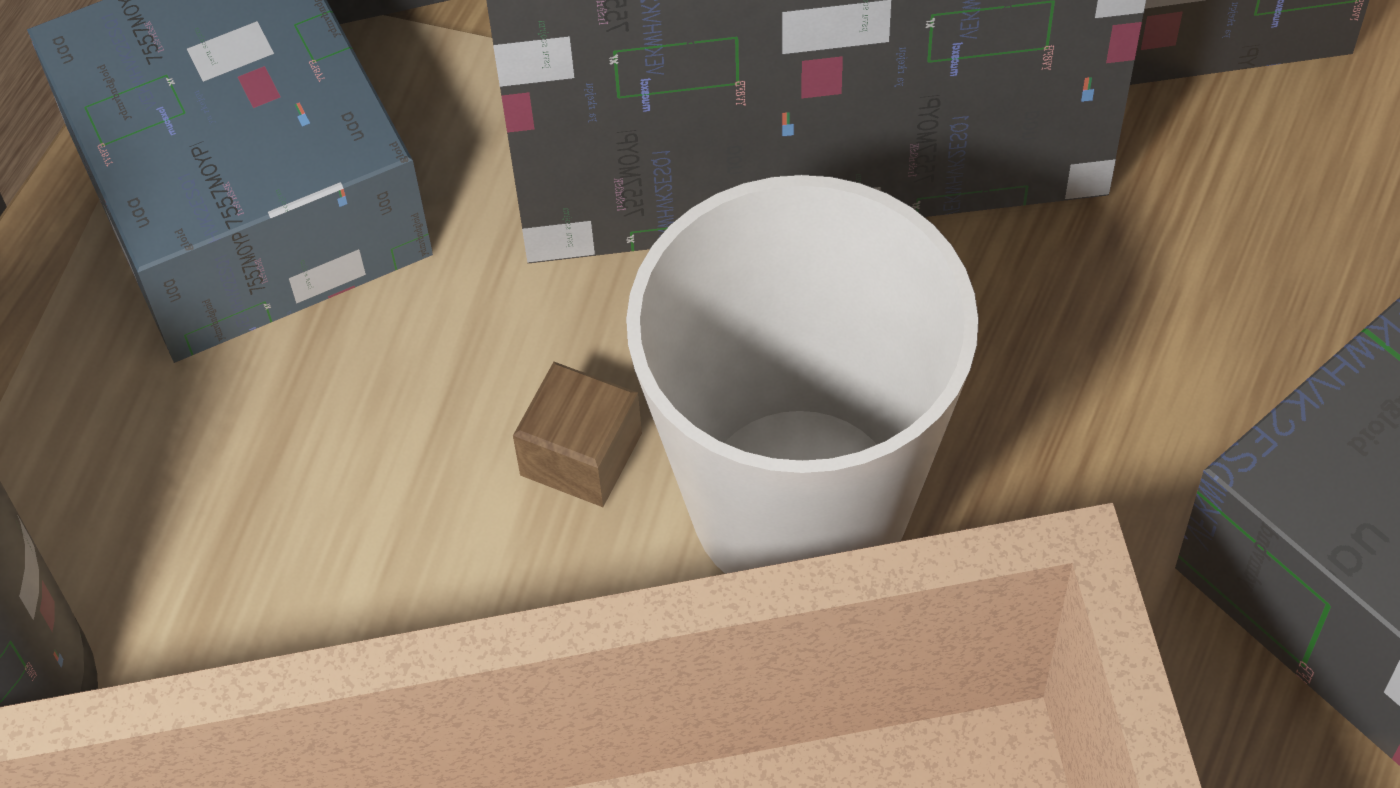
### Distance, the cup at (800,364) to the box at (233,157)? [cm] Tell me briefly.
Around 15.4 cm, point to point.

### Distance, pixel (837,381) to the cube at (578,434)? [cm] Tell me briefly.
Around 6.7 cm, point to point.

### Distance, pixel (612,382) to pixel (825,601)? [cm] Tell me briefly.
Around 13.4 cm, point to point.

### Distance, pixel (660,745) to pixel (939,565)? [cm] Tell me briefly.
Around 8.7 cm, point to point.

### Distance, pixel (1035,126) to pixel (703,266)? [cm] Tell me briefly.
Around 11.2 cm, point to point.

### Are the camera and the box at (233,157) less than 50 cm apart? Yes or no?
No.

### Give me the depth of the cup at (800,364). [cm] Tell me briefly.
Around 63.9 cm.

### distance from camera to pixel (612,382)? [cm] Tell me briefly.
Estimated at 66.5 cm.

